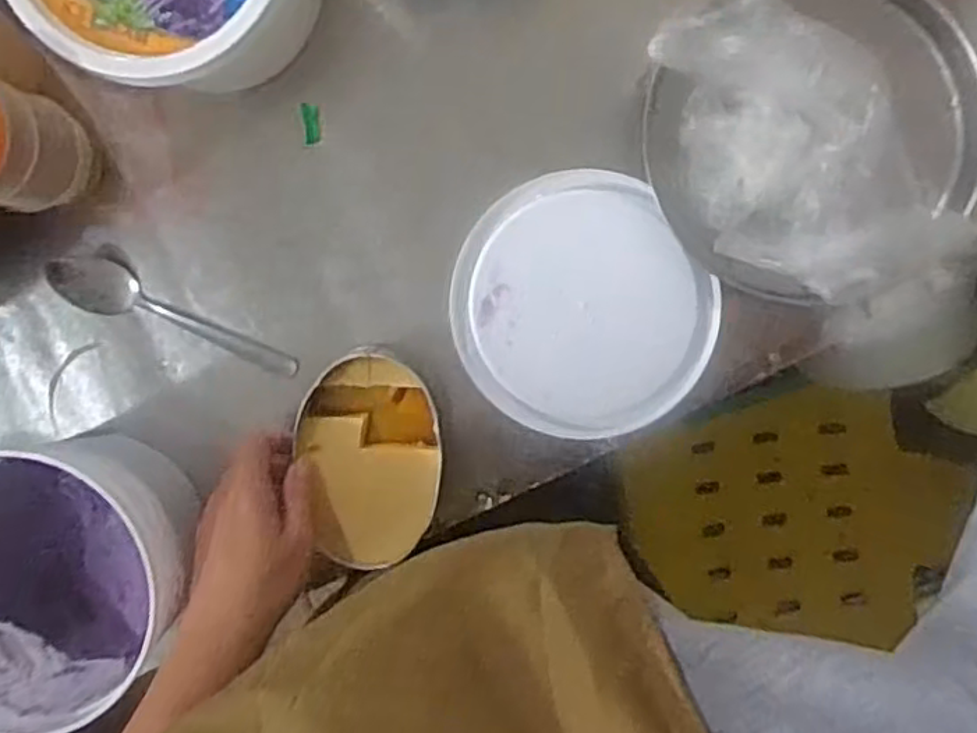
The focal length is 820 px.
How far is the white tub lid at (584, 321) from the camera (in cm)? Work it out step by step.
Edge pixels: (449, 304), (722, 304)
True size ≈ 18.2 cm
Size in pixels = 722 − 449 = 273 px
Distance = focal length × true size / size in pixels = 820 × 18.2 / 273 = 54.7 cm
